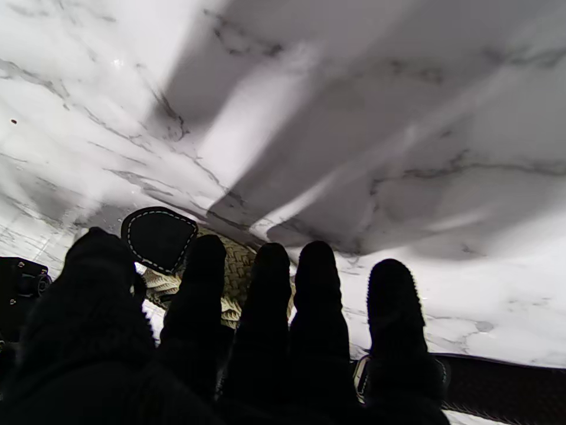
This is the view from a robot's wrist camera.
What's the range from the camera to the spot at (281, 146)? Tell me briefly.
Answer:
From the viewpoint of this photo, the spot at (281, 146) is 4.4 inches away.
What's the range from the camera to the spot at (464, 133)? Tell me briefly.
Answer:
From the viewpoint of this photo, the spot at (464, 133) is 3.5 inches away.
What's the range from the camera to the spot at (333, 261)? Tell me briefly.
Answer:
From the viewpoint of this photo, the spot at (333, 261) is 5.4 inches away.
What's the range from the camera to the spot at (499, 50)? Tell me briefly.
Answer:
From the viewpoint of this photo, the spot at (499, 50) is 2.8 inches away.
